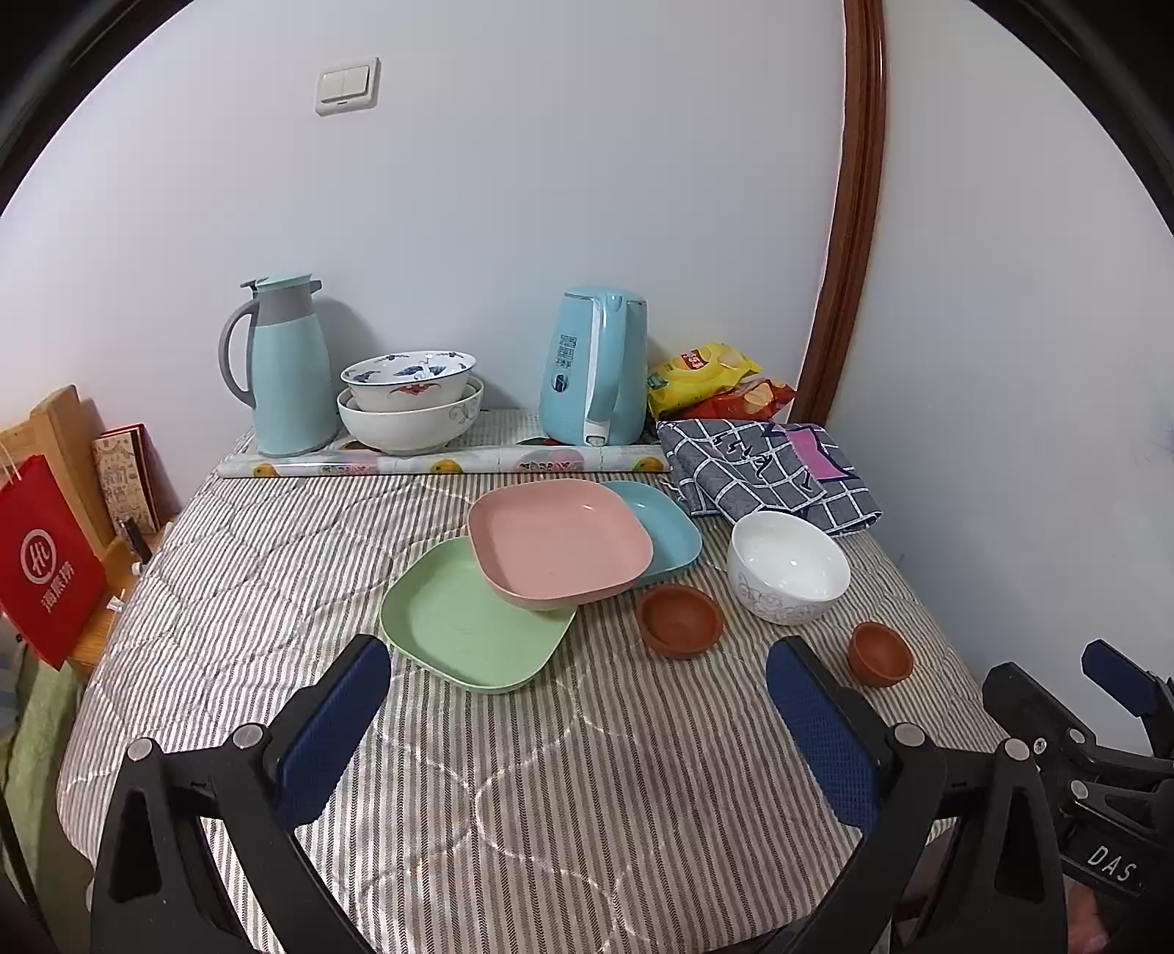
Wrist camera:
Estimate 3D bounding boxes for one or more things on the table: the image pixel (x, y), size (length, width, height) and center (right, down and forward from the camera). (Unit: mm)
small brown bowl: [675, 621]; [67, 65, 28]; [75, 122, 348] mm

